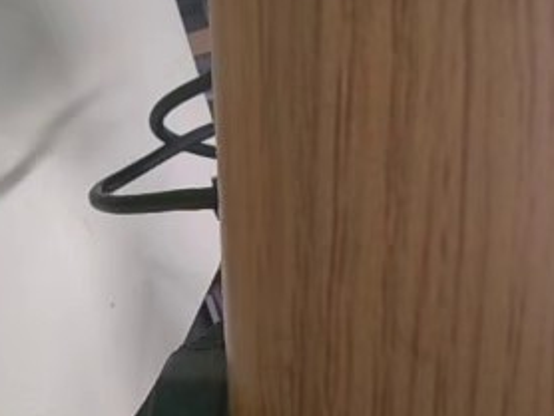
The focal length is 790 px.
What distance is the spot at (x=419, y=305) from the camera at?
5.9 cm.
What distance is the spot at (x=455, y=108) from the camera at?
5.8 cm.
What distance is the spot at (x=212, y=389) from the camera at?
7.5 cm.
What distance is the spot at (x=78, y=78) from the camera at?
35.5 cm.
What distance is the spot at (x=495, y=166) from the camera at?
5.8 cm.
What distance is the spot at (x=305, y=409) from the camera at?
6.1 cm.
